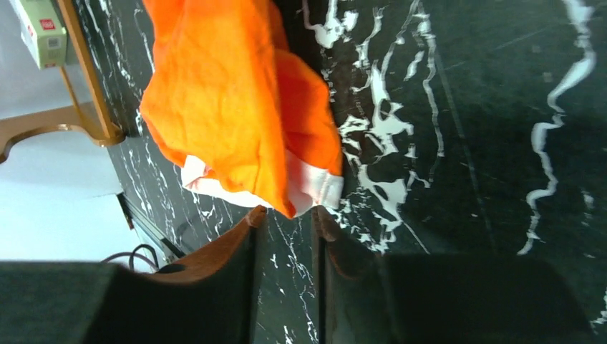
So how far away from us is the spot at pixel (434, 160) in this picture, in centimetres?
13 centimetres
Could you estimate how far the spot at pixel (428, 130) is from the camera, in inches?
5 inches
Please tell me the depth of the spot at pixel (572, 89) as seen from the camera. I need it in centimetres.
9 centimetres
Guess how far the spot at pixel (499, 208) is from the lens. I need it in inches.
5 inches
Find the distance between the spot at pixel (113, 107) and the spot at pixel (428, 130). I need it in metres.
0.48 metres
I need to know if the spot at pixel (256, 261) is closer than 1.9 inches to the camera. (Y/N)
N
